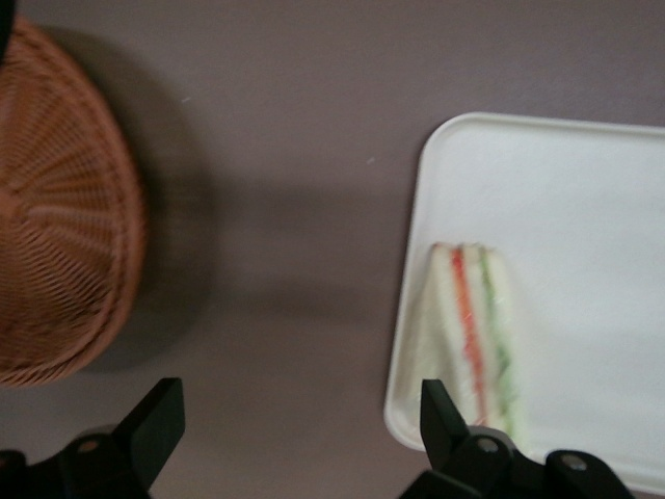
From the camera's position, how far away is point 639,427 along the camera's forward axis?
0.310 meters

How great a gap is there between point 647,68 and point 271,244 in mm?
280

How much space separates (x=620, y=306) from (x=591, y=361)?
0.047 metres

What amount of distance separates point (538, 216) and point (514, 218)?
0.053ft

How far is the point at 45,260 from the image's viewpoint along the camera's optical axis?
13.37 inches

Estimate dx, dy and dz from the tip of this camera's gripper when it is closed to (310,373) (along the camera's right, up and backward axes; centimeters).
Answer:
(-0.9, -5.0, -18.3)

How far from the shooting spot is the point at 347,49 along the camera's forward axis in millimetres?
279

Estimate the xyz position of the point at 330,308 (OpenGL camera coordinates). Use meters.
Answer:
(-0.004, -0.043, -0.329)

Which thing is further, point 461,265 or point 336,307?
point 336,307

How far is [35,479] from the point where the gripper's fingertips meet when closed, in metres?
0.089

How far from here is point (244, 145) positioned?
0.306 meters

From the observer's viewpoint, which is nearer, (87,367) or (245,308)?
(245,308)

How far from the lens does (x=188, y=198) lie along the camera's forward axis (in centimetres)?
32.3

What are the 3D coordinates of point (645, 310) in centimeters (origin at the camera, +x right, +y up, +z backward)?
(22.4, -4.0, -28.8)

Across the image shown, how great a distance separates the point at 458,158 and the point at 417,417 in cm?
20.7

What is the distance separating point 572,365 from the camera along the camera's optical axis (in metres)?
0.307

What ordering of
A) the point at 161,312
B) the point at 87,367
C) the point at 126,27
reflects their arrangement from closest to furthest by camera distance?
the point at 126,27, the point at 161,312, the point at 87,367

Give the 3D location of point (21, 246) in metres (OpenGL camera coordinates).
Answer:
(-0.267, 0.007, -0.341)

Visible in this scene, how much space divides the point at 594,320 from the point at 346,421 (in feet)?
0.702

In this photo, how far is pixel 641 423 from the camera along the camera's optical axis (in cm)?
30.9

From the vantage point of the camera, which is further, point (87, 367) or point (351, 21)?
point (87, 367)

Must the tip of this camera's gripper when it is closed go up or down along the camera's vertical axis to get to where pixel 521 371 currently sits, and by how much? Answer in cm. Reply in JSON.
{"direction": "down", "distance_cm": 3.9}

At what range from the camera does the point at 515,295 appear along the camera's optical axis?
30.1 cm

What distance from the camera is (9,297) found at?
14.17 inches

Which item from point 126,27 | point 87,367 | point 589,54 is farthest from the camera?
point 87,367

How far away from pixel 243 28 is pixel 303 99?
6.5 cm

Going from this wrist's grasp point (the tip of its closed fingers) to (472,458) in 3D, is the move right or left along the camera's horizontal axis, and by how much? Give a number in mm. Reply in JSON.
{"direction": "right", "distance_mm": 46}
